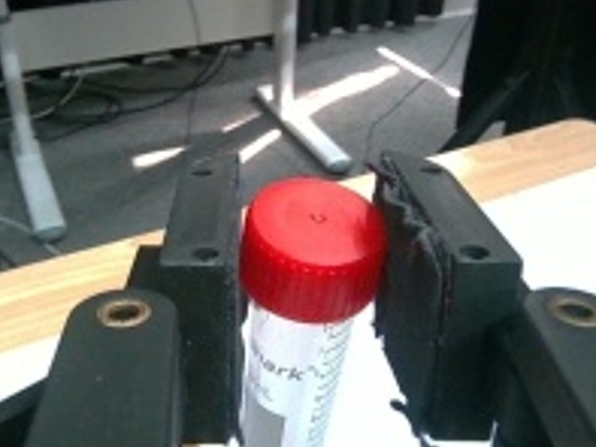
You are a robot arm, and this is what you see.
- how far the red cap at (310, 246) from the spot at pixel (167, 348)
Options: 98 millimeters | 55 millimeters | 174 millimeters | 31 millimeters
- 31 millimeters
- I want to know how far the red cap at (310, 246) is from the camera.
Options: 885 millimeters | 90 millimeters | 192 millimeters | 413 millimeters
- 90 millimeters
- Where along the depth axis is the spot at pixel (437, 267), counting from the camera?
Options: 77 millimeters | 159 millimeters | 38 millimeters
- 77 millimeters
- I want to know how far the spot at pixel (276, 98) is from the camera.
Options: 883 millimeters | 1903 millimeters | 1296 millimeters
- 1903 millimeters
